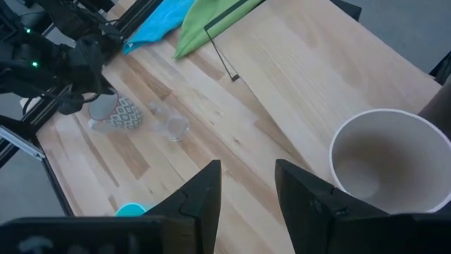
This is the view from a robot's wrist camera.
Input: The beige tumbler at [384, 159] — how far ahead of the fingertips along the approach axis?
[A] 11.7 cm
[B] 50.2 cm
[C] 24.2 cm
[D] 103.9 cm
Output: A
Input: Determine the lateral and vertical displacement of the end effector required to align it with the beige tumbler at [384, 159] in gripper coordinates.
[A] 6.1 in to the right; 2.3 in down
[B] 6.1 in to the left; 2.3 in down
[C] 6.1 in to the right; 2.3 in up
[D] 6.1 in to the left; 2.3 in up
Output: A
